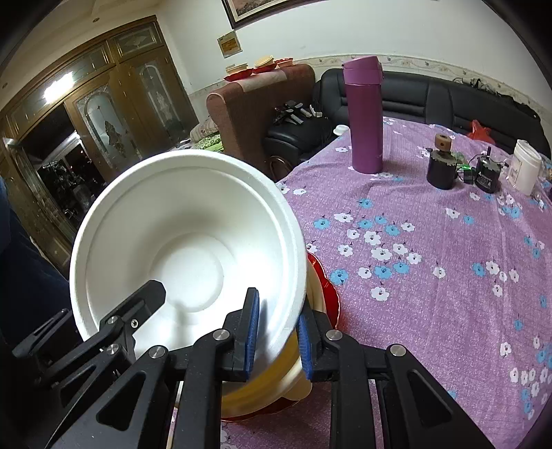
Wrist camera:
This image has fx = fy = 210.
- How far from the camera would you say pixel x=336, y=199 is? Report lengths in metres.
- 0.330 metres.
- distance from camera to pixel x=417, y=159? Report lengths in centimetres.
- 36.3 centimetres.
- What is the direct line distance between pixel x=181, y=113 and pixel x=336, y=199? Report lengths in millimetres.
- 3253 millimetres.
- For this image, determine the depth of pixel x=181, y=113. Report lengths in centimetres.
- 258.5 centimetres.
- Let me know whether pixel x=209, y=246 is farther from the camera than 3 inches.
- Yes.
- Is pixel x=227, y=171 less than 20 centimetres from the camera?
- Yes.
